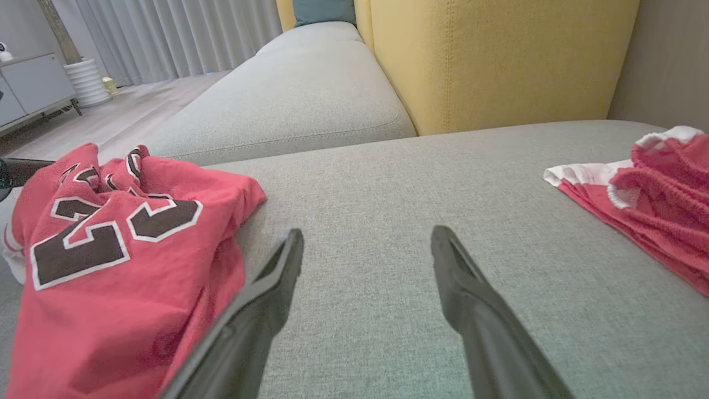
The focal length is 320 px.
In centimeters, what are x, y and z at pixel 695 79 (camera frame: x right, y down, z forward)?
(44.8, -15.9, 39.2)

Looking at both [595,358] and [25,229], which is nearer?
[595,358]

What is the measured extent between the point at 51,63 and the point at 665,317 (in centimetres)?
353.1

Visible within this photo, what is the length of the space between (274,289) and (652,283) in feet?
0.709

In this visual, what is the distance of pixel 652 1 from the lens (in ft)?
1.416

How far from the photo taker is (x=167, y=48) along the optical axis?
3376mm

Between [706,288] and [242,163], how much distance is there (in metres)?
0.423

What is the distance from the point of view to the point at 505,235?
22.0 centimetres

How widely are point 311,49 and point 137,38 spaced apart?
3137 millimetres

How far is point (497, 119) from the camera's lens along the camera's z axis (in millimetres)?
515

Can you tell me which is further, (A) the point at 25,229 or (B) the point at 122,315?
(A) the point at 25,229

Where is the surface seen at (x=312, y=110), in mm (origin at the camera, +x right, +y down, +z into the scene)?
(-80, -170, 621)

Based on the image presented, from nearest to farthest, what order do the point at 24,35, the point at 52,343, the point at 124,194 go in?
the point at 52,343
the point at 124,194
the point at 24,35

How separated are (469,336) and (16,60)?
3.263 meters

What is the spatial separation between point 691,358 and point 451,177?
0.650ft

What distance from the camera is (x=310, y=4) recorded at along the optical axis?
2395 millimetres

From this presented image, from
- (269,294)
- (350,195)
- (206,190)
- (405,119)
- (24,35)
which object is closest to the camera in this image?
(269,294)

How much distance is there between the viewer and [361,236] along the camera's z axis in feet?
0.771

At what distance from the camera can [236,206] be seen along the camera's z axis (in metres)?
0.231

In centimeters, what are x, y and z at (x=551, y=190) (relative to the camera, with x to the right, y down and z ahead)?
(16.4, -0.7, 25.9)

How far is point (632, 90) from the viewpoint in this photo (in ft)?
1.586

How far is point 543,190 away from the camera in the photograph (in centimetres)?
26.2

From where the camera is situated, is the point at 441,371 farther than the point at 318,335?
No
